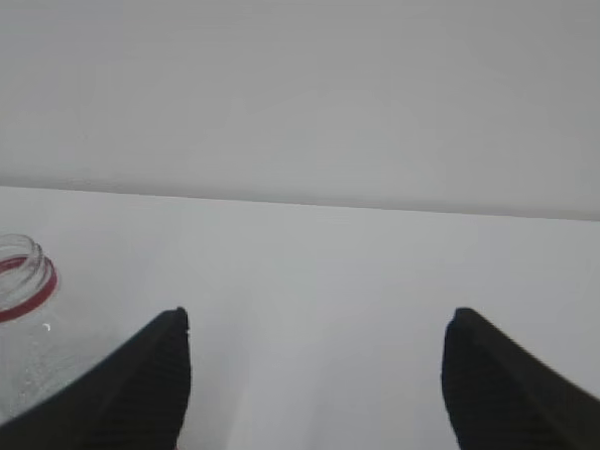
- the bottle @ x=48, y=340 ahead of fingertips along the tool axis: 5.8 centimetres
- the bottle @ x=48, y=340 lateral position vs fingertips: 10.0 centimetres left
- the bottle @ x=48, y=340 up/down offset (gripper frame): 4.6 centimetres down
